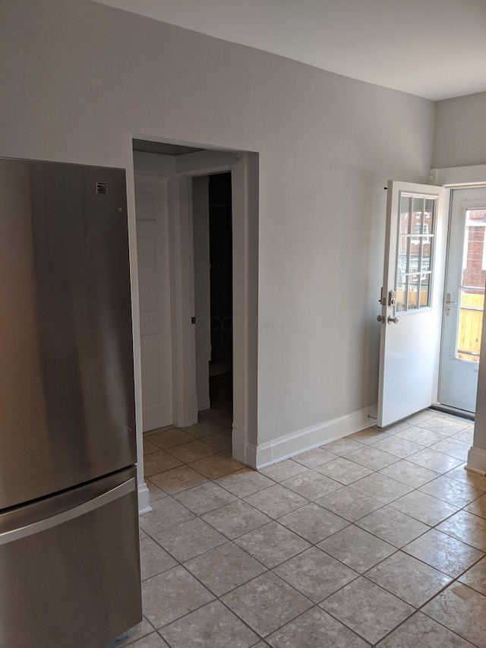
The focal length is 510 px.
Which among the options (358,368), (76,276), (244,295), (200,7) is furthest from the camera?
(358,368)

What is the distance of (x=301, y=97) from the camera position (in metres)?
3.40

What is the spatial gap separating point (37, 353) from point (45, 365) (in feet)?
0.16

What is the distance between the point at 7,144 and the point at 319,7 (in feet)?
5.25

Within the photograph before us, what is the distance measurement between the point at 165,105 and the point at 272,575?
8.08ft

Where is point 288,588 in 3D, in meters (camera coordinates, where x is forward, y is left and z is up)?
(2.38, -0.21, -1.23)

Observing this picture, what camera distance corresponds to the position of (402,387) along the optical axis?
4297 millimetres

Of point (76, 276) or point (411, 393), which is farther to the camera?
point (411, 393)

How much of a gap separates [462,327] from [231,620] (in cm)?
341

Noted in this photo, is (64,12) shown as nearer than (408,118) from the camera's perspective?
Yes

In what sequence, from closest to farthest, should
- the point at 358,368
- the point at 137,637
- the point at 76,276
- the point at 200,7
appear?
the point at 76,276 < the point at 137,637 < the point at 200,7 < the point at 358,368

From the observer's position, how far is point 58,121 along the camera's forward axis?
2.38m

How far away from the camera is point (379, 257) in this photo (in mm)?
4148

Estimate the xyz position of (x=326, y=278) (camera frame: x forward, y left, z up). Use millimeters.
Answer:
(3758, -617, 335)

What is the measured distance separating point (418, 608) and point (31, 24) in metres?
3.08

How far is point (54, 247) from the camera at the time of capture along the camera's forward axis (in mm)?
1652

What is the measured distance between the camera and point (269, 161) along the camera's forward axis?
10.7ft

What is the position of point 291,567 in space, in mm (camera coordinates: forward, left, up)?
(2527, -238, -1201)

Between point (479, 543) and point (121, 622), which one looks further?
point (479, 543)

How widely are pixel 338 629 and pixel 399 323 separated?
2.55 metres

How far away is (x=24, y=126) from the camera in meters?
2.27

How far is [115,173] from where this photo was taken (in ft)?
5.90

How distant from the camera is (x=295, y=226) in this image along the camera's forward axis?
137 inches
